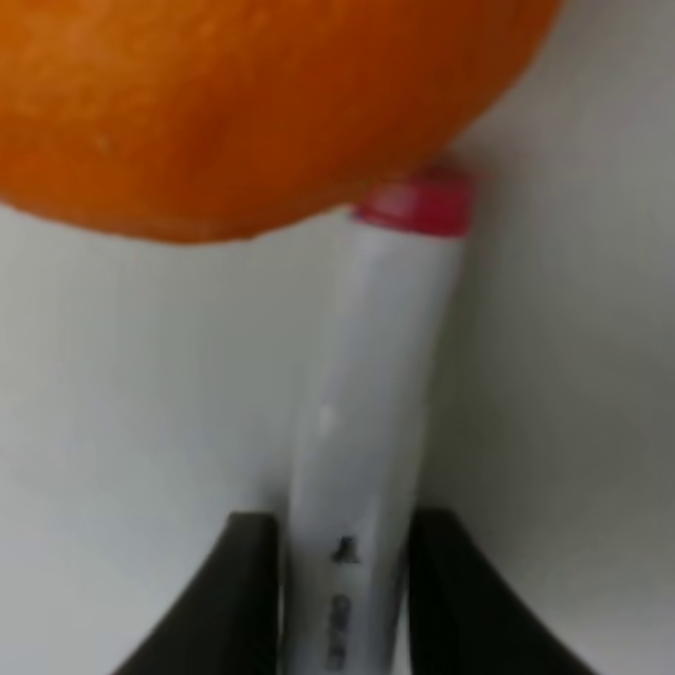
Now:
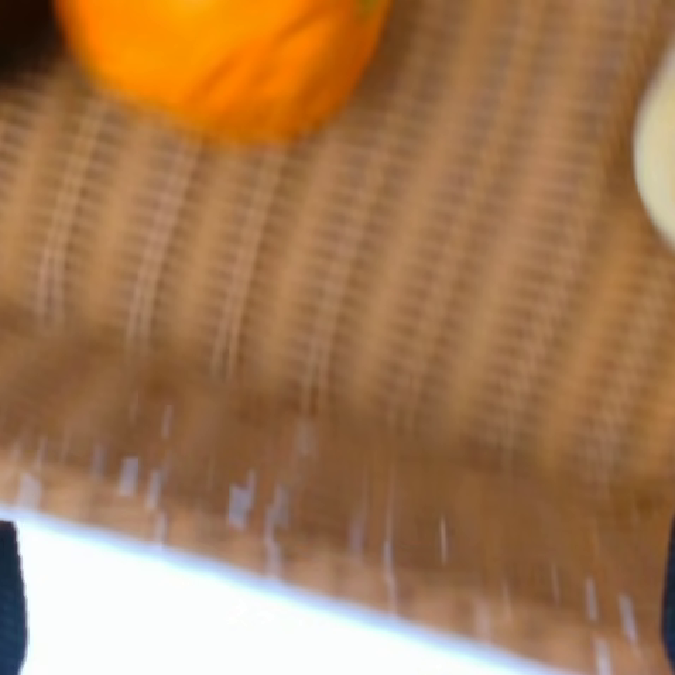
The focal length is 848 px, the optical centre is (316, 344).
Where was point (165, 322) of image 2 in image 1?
out of view
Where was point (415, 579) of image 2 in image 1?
out of view
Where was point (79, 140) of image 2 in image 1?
out of view
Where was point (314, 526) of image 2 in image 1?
out of view
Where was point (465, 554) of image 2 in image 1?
out of view
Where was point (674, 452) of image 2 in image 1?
out of view
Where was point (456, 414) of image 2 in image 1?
out of view
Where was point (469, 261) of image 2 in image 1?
out of view
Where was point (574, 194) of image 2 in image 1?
out of view
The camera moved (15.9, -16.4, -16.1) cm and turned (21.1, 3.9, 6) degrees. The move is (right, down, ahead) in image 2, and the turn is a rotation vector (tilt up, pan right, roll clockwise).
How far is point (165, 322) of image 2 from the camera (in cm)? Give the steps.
Same point in image 1: out of view, so can't triangulate
Estimated depth ≈ 23.7 cm
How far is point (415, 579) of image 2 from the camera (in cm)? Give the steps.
Same point in image 1: out of view, so can't triangulate
Estimated depth ≈ 17.4 cm
